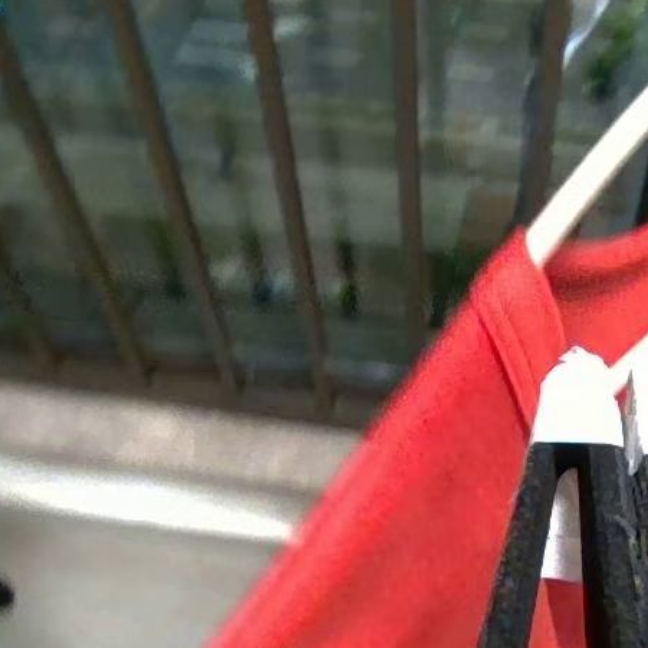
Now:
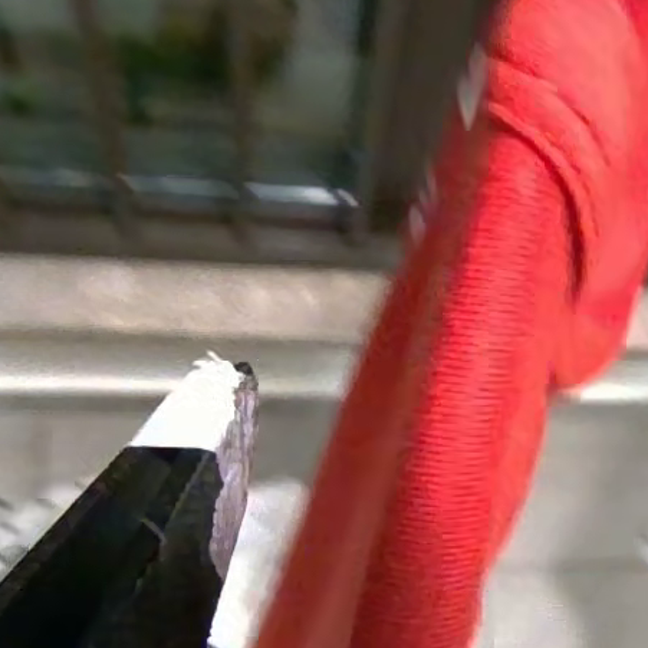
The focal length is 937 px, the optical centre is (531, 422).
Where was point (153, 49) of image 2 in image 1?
[453, 262]
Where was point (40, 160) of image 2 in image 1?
[360, 355]
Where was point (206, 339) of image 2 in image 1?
hidden
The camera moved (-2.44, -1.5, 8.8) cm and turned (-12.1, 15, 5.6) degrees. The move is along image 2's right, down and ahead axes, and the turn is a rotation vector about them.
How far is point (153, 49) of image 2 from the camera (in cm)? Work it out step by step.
Same point in image 1: (453, 262)
Lens distortion: small
With the camera's turn undone = (453, 262) rotated by (12.1, -15, -5.6) degrees = (152, 52)
Disparity in y = 52 - 49 = 3 px, too small to triangulate
Depth ≈ 86.1 cm
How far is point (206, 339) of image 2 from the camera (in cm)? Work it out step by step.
Same point in image 1: hidden, so can't triangulate
Depth ≈ 105.7 cm
